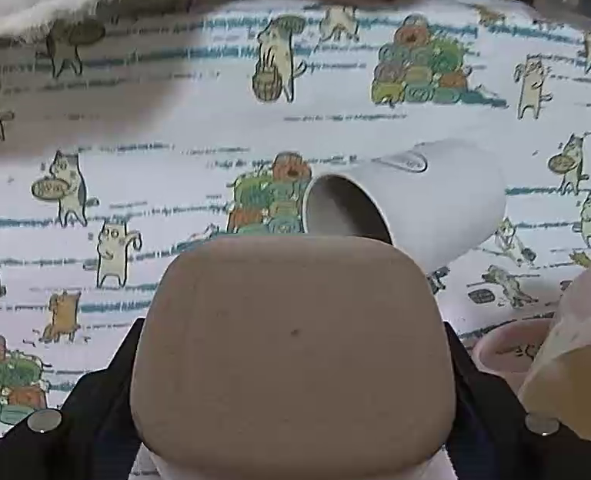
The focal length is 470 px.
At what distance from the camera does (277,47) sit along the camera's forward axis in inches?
10.87

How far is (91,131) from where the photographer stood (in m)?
0.283

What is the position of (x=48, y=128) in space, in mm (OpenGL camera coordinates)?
(-163, 71, -275)

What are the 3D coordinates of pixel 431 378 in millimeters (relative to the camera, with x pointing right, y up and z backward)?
(25, -26, -82)

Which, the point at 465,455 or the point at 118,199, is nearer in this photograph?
the point at 465,455

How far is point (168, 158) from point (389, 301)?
0.246 metres

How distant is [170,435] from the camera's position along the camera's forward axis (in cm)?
7.3

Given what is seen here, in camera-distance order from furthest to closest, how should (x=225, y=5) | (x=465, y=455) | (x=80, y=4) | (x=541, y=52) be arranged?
(x=541, y=52), (x=225, y=5), (x=80, y=4), (x=465, y=455)

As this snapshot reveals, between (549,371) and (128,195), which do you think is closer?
(549,371)

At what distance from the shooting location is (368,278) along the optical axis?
0.097 m

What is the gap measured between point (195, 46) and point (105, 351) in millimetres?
188

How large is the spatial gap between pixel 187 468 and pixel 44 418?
0.028 m

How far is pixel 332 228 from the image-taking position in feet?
1.015

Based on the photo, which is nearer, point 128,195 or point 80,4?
point 80,4

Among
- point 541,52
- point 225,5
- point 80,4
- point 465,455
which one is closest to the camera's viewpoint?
point 465,455

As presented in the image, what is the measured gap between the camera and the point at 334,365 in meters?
0.083

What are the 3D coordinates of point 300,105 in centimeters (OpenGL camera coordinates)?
(0.3, 8.8, -30.0)

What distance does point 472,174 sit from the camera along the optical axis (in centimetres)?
27.4

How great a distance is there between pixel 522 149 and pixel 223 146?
0.234 m

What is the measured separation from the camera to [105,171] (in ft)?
0.985

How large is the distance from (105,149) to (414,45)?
0.715 feet

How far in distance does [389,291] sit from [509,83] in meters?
0.291

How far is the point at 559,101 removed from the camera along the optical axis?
32.9 cm
